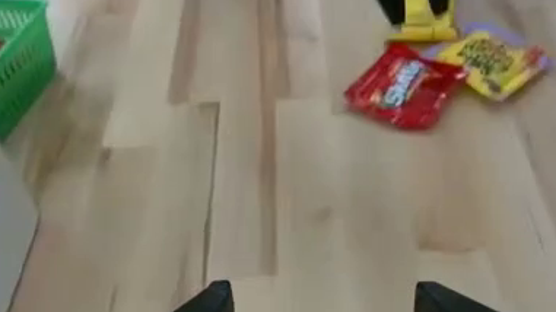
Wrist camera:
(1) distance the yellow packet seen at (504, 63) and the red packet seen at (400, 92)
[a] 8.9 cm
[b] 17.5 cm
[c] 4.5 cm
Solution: [a]
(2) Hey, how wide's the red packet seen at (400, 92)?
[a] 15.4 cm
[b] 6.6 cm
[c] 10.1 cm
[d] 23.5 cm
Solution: [b]
